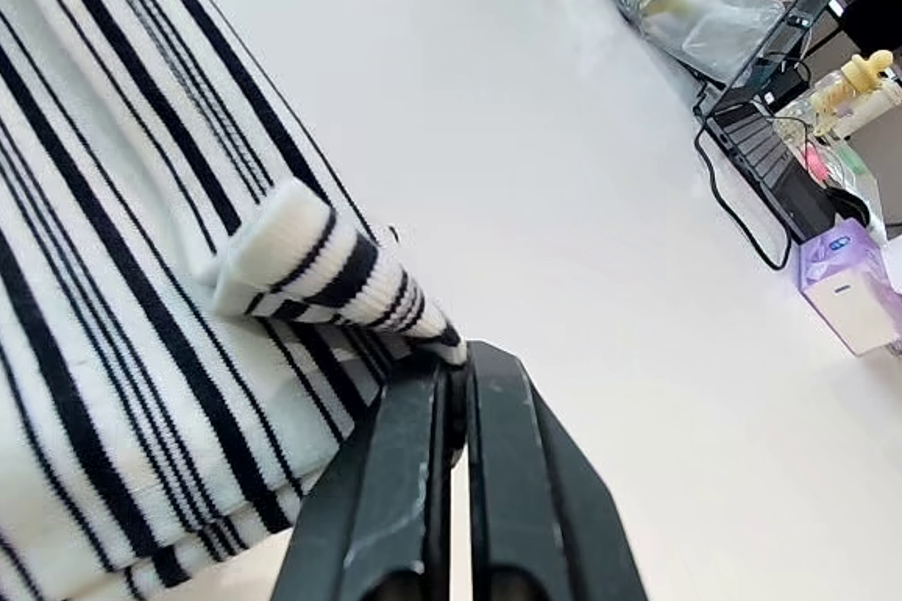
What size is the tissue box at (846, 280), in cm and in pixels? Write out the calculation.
Actual span: about 14.1 cm
Edge pixels: (822, 234), (881, 346)
Span in pixels = sqrt((881 - 822)^2 + (346 - 234)^2) = 127 px
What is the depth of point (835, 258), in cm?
49.0
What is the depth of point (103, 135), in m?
0.090
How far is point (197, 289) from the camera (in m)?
0.084
